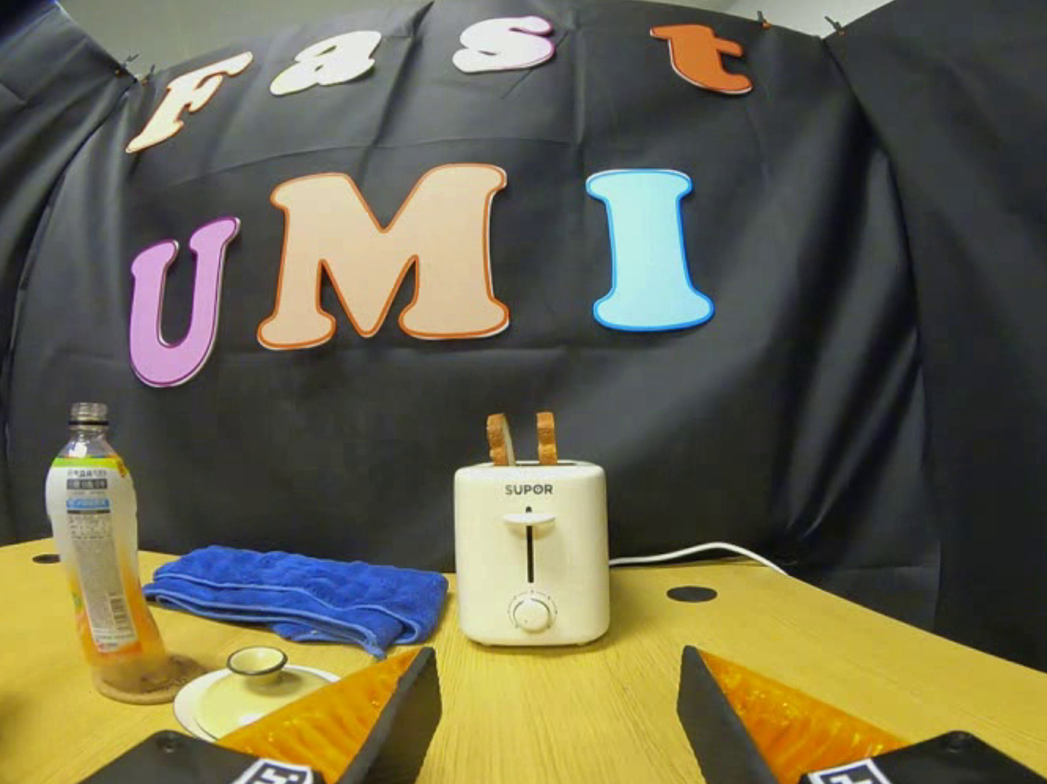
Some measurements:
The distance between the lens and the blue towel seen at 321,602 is 413 mm.
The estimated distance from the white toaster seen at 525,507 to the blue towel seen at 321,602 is 229 mm.
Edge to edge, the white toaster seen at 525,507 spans 126 mm.
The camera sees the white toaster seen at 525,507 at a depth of 392 mm.
